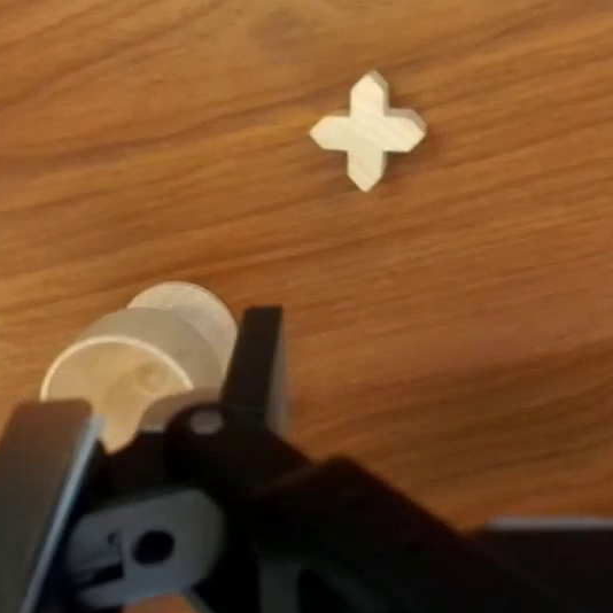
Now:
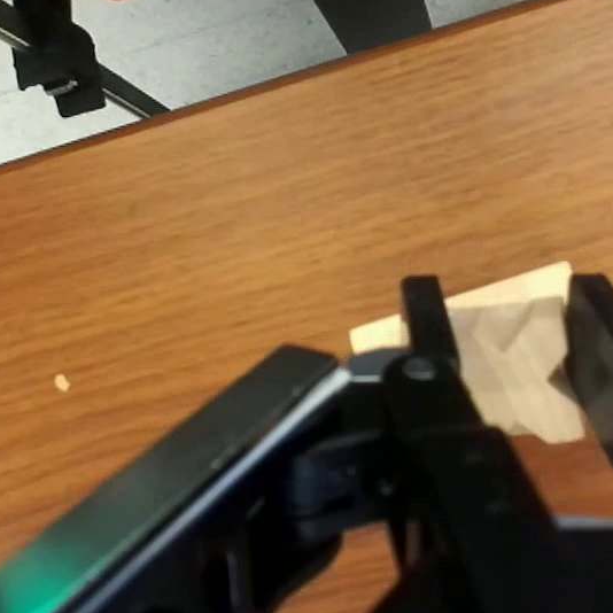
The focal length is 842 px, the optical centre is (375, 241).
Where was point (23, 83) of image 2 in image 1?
out of view
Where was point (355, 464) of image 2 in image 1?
on the gripper
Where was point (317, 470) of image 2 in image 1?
on the gripper
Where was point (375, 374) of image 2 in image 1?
on the gripper
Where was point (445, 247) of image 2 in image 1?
out of view
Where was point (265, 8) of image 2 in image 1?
out of view
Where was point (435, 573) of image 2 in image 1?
on the gripper
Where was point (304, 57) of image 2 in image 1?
out of view
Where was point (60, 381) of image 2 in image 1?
out of view
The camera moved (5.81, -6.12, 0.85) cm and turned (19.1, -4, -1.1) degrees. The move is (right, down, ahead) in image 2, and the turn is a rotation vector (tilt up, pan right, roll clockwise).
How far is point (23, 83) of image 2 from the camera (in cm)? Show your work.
In image 1: out of view, so can't triangulate
Depth ≈ 38.1 cm
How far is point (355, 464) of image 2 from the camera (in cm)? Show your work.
In image 1: it moves with the camera, so can't triangulate
Depth ≈ 11.9 cm
